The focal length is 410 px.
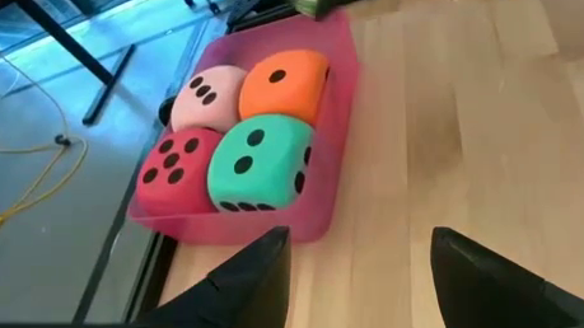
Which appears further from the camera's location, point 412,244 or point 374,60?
point 374,60

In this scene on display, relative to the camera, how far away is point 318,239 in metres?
0.355

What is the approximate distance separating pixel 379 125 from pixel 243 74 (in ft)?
0.481

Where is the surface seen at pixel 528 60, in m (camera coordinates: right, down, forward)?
(0.213, -0.093, 0.357)

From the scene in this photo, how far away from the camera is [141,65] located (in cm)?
272.6

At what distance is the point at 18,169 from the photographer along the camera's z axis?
269.9cm

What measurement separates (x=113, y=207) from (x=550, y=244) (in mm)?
2005

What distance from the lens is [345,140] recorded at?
1.324ft

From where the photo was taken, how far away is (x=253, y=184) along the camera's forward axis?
1.030 ft

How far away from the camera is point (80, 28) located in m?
3.591

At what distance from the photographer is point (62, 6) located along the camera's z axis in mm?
3492

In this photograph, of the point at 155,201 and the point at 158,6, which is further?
the point at 158,6

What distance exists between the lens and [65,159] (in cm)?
249.8

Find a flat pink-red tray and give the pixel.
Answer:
(335, 68)

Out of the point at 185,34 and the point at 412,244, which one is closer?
the point at 412,244

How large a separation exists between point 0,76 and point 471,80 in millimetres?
4475

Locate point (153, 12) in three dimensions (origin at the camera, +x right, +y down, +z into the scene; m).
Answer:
(-1.017, -1.120, 3.123)

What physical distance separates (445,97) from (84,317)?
5.689 ft
